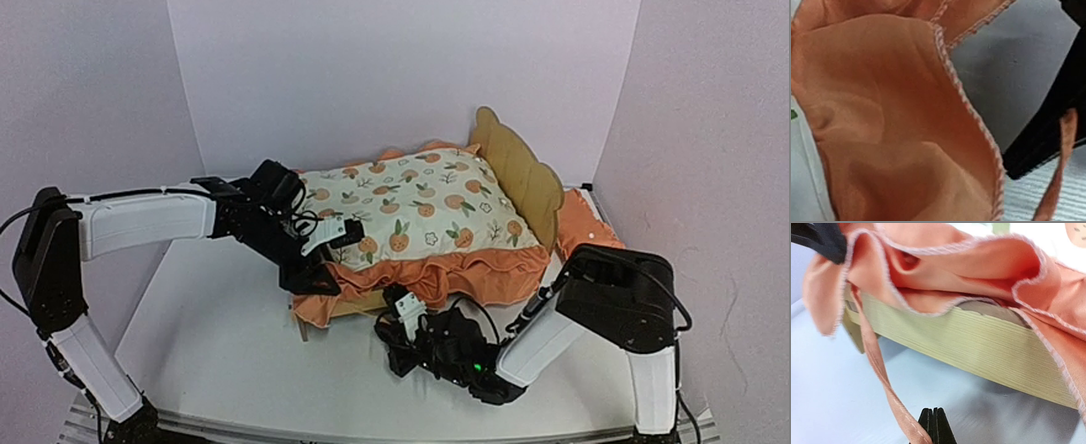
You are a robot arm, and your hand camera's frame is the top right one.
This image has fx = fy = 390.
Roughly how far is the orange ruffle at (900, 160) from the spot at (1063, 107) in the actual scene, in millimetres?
About 91 millimetres.
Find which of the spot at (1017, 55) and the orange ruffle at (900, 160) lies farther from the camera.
The spot at (1017, 55).
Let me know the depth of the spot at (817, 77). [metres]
About 0.122 metres.
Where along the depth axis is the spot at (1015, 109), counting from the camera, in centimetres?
About 24.6 centimetres.
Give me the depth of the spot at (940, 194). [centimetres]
About 9.5 centimetres.
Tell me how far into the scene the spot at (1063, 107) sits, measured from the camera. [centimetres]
About 16.7 centimetres.
